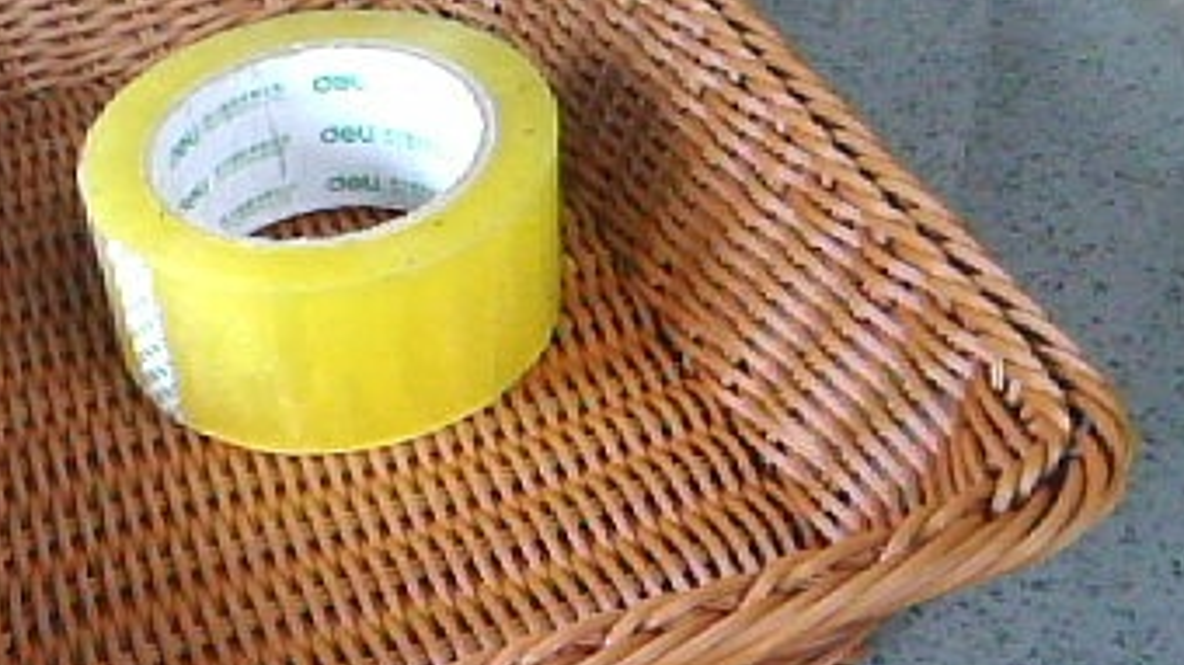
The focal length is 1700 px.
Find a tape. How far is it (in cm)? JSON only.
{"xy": [363, 339], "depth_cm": 35.8}
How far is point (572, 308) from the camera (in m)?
0.410
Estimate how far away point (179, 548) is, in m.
0.368
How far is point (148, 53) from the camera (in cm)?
50.7
